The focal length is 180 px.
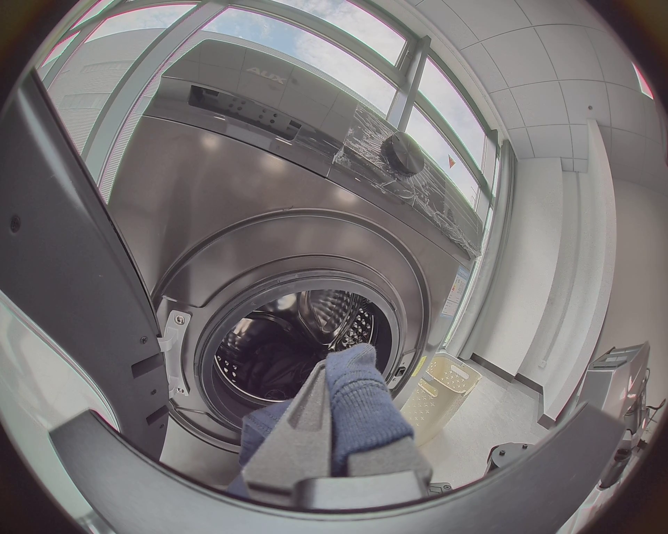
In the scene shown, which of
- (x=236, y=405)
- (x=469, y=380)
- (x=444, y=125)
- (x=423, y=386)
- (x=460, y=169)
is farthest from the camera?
(x=460, y=169)

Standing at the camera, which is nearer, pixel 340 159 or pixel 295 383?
pixel 340 159

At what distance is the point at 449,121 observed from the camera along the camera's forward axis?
1.205 m

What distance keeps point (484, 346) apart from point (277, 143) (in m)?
2.596

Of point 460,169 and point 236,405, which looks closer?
point 236,405

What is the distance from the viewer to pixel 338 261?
213mm

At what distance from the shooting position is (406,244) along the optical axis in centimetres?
24.0

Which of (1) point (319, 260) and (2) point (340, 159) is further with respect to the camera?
(1) point (319, 260)

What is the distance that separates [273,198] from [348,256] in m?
0.107

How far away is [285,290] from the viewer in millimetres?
189

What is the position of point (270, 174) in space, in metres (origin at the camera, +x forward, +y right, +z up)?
(0.155, -0.059, 0.087)

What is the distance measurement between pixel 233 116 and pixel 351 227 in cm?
17.0

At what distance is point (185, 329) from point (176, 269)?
2.71 inches

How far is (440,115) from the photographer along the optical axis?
3.631 ft

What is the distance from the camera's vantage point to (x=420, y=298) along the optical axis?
0.286 meters

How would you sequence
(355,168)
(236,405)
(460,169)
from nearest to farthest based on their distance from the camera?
(355,168) < (236,405) < (460,169)

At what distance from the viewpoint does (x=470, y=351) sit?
1.663 metres

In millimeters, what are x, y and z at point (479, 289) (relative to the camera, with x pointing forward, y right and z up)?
(1643, 1599, -253)

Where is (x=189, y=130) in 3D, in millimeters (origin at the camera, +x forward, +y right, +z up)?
(113, -133, 125)

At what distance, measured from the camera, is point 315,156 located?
163mm

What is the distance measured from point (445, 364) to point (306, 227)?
3.430 feet

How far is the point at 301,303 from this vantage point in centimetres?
51.3

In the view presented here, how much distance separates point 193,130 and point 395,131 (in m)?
0.231
